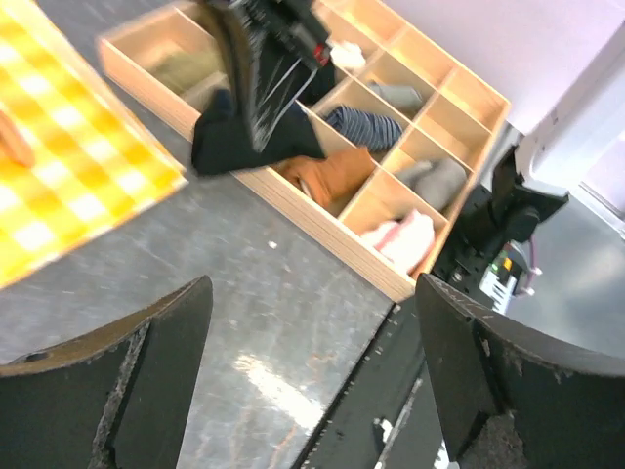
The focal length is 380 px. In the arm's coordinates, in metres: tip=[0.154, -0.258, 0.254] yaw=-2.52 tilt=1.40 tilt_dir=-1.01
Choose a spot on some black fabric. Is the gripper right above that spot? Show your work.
Black fabric: at (227, 145)
Spot straight below the gripper: (230, 380)
Gap right in the picture ≈ -0.038 m
Gap up in the picture ≈ 0.151 m
Picture right, in the arm's axes = (cos(yaw), sin(yaw)) = (cos(-2.52), sin(-2.52)) = (-0.813, -0.582)
Picture up, in the arm's axes = (-sin(yaw), cos(yaw)) = (0.582, -0.813)
Move = gap right · picture right + gap up · picture up = -0.038 · (-0.813, -0.582) + 0.151 · (0.582, -0.813) = (0.119, -0.101) m
Target = tip + move = (0.154, -0.258) + (0.119, -0.101) = (0.273, -0.359) m
Length of the move = √(0.119² + (-0.101)²) = 0.156 m
Lined up (within 0.02 m)? 0.156 ≥ 0.02, so no
